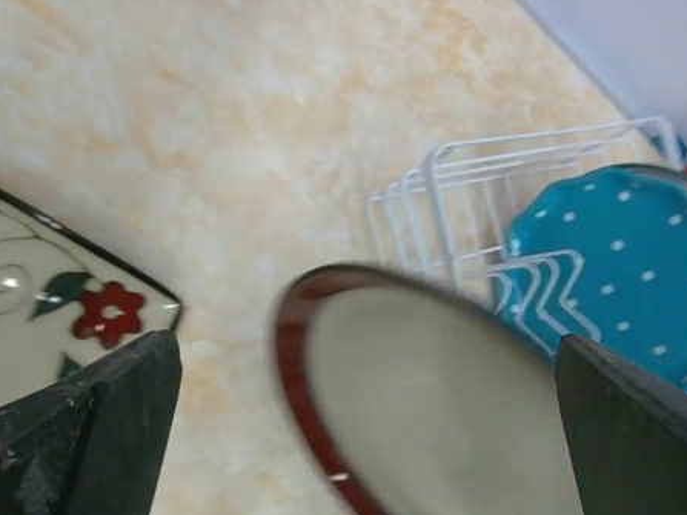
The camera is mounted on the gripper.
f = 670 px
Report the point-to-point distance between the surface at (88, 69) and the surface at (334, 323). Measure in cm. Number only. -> 24.7
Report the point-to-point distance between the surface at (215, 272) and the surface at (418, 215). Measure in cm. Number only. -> 19.2
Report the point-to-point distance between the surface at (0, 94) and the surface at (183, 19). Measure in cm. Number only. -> 13.6
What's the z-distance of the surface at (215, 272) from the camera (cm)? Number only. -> 45.9
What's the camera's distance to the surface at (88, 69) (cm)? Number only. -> 43.0
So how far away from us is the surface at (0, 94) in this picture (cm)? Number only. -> 39.9
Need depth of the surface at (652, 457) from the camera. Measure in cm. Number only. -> 9.7
